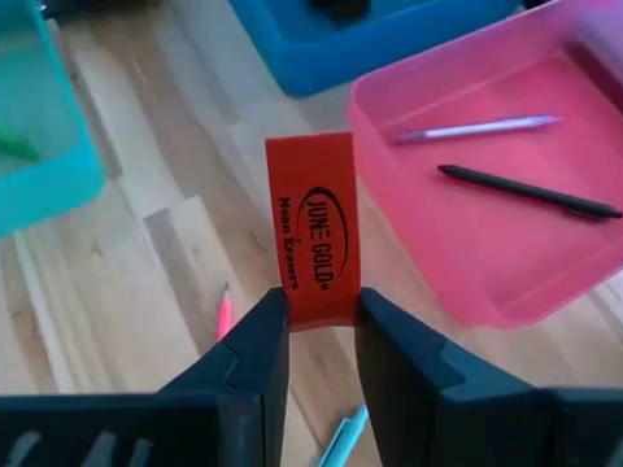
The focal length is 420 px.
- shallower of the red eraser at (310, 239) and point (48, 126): The red eraser at (310, 239).
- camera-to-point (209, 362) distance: 66 mm.
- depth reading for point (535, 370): 297 mm.
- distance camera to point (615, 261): 330 mm.
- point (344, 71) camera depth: 357 mm.
